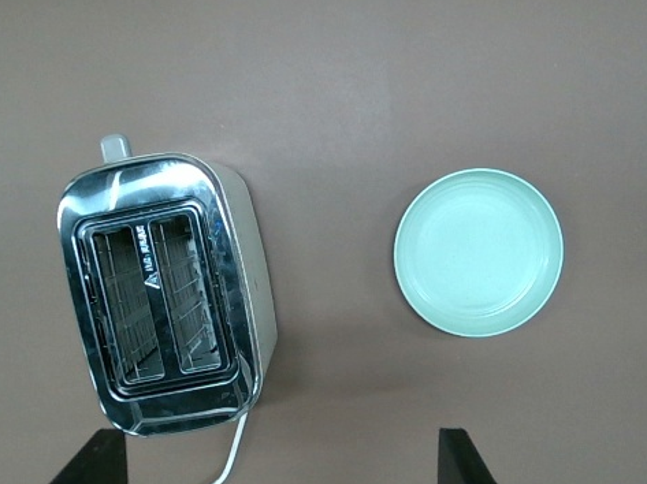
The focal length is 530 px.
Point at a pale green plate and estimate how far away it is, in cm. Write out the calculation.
Pixel: (479, 239)
Edge pixels: (394, 252), (562, 252)
Apparent span = 562 - 394 = 168 px
Actual span: about 19.8 cm
Distance from the camera = focal length * actual span / apparent span = 530 * 19.8 / 168 = 62.5 cm
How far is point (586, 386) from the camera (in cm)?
65.3
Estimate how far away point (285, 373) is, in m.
0.658
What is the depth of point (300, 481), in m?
0.670
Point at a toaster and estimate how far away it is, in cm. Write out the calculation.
Pixel: (166, 264)
Edge pixels: (144, 156), (197, 428)
Apparent span = sqrt((197 - 144)^2 + (428 - 156)^2) = 277 px
Actual span: about 24.6 cm
Distance from the camera = focal length * actual span / apparent span = 530 * 24.6 / 277 = 47.1 cm
